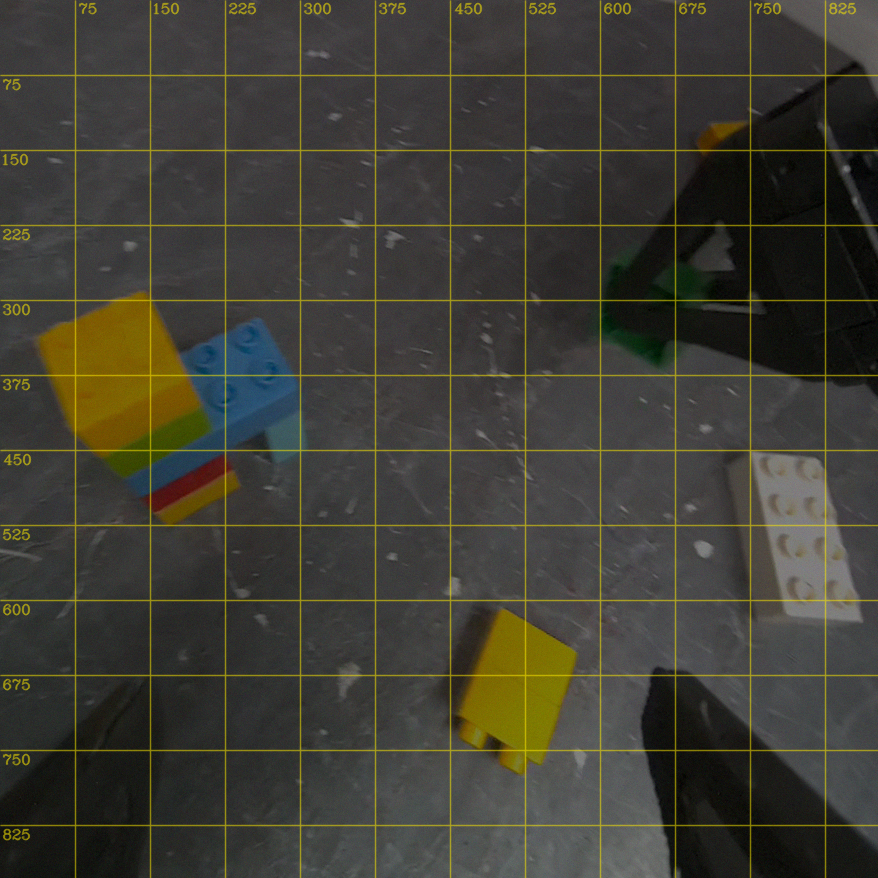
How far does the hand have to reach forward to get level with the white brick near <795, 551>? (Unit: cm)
12.2 centimeters
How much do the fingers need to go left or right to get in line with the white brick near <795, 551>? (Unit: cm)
right by 15.9 centimeters
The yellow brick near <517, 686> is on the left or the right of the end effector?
right
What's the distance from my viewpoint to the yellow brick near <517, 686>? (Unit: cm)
21.2 centimeters
